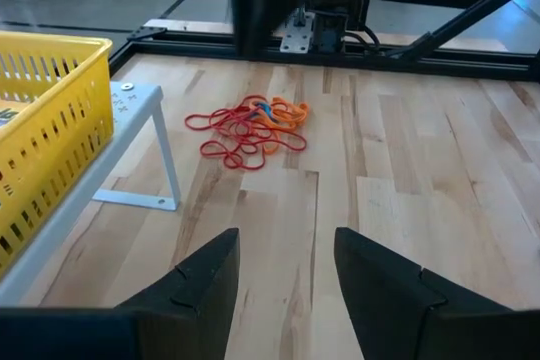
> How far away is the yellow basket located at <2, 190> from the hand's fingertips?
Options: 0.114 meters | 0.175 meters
0.114 meters
